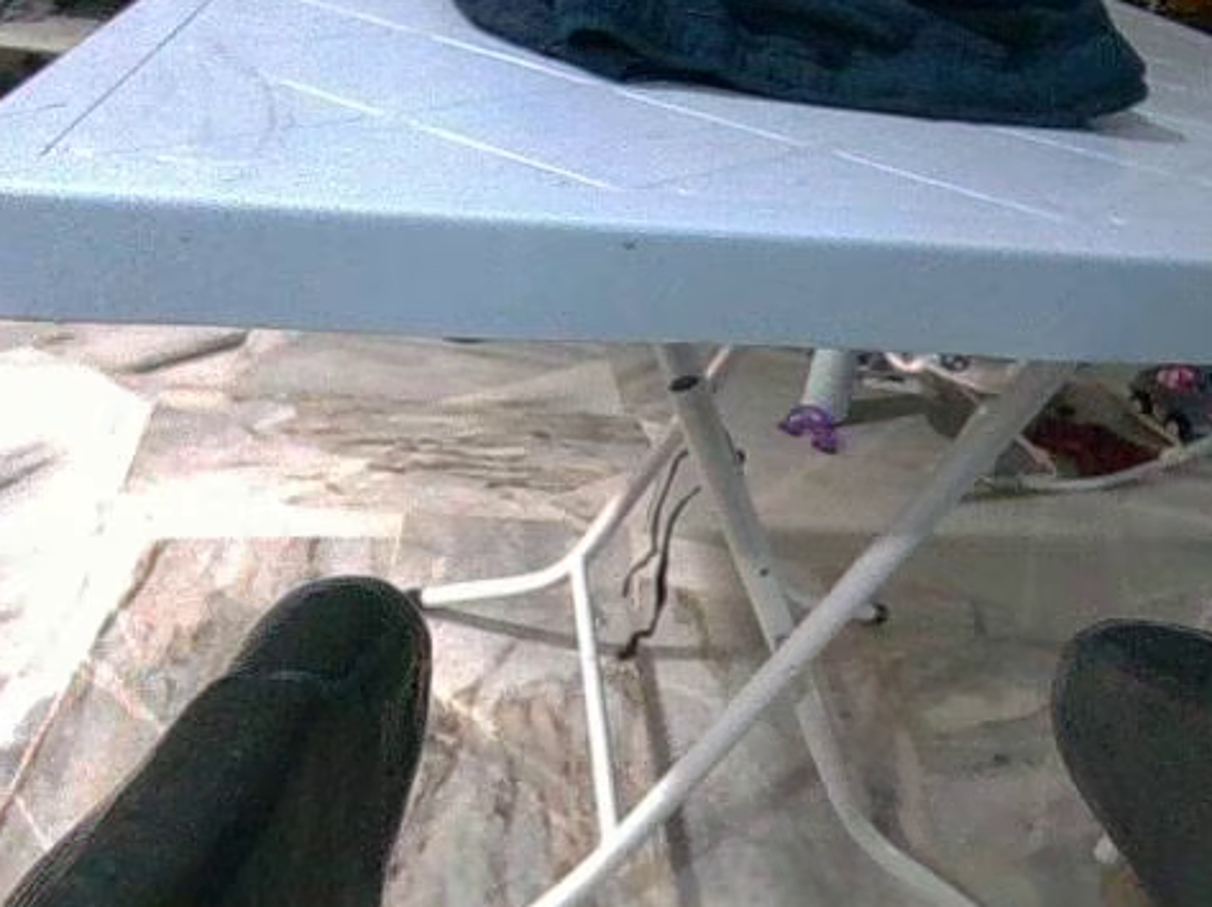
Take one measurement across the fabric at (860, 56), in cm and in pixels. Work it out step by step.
Real size ~ 28.2 cm
Opposite edges: (558, 56), (1136, 56)
Size in pixels = 1136 - 558 = 578 px
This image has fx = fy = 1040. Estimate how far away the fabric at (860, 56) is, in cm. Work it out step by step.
Depth = focal length * real size / size in pixels = 1040 * 28.2 / 578 = 50.7 cm
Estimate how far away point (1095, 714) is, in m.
0.099
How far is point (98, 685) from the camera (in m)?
1.108
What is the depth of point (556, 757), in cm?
111.4
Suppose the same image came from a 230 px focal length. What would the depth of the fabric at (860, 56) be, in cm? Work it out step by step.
Depth = focal length * real size / size in pixels = 230 * 28.2 / 578 = 11.2 cm
